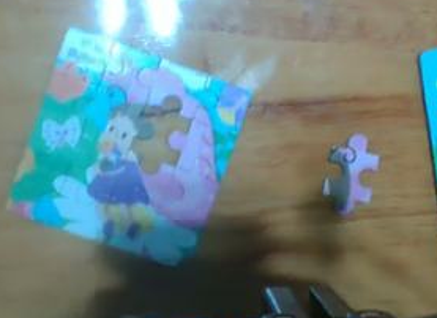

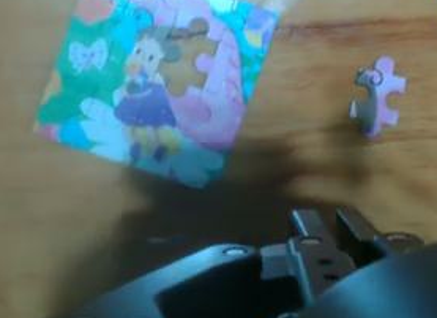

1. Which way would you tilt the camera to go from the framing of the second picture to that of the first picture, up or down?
up
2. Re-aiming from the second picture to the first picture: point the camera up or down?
up
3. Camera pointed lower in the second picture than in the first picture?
yes
